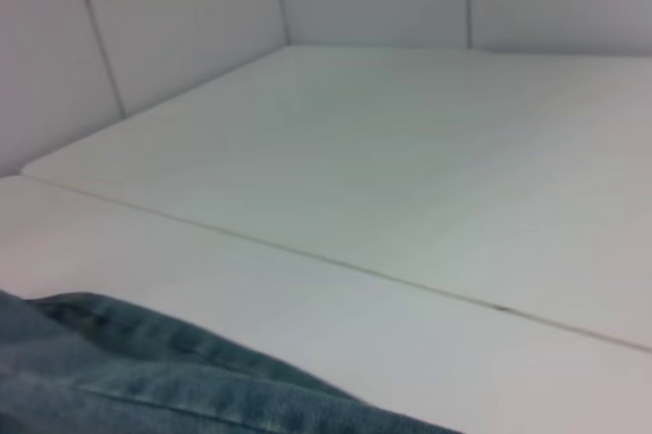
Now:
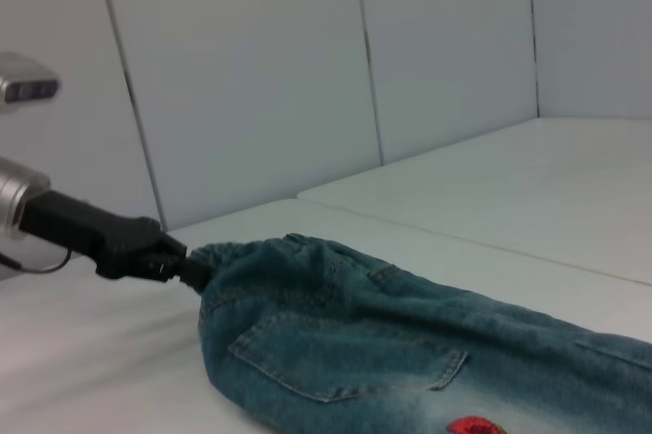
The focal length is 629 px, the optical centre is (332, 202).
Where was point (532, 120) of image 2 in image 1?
[281, 49]
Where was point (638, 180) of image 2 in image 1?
[363, 126]
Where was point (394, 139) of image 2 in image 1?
[132, 87]
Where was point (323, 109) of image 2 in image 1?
[37, 65]
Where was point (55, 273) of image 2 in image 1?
out of view
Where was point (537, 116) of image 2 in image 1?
[287, 43]
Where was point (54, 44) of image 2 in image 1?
out of view
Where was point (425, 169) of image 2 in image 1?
[168, 120]
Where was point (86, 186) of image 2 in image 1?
out of view
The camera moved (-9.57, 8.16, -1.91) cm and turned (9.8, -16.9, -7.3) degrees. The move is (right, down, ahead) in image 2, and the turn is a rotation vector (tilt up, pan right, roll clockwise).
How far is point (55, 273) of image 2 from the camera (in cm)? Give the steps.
Match in image 1: out of view, so can't triangulate
Depth ≈ 77.4 cm
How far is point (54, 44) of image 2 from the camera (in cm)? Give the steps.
Match in image 1: out of view, so can't triangulate
Depth ≈ 76.2 cm
